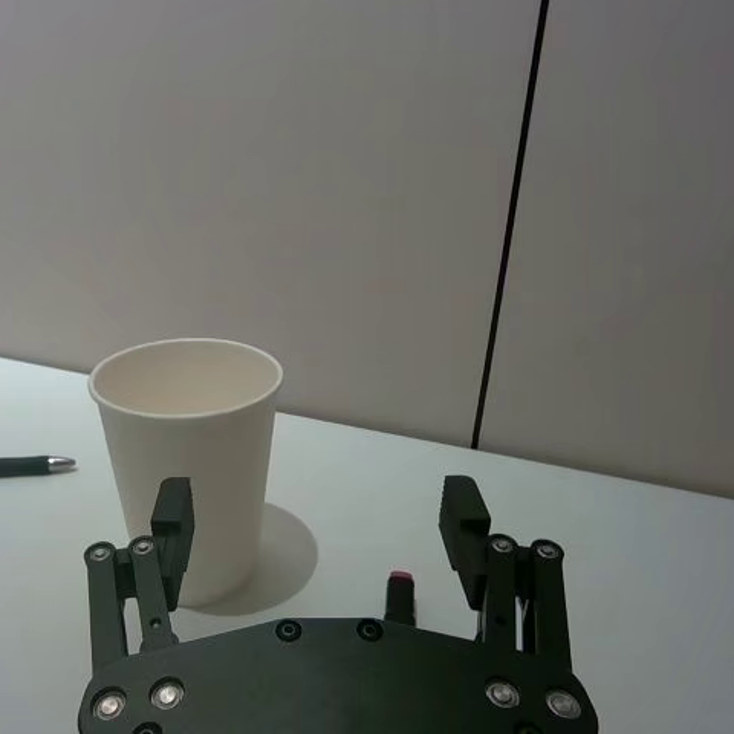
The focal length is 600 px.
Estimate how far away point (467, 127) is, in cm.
36.3
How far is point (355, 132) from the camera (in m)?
0.39
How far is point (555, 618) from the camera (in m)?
0.13
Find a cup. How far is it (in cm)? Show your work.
Position in the image: (224, 386)
Opposite edges: (175, 340), (241, 582)
Apparent size = sqrt((241 - 175)**2 + (582 - 340)**2) = 251 px
Physical size ~ 13.1 cm
Distance = focal length * physical size / apparent size = 600 * 13.1 / 251 = 31.3 cm
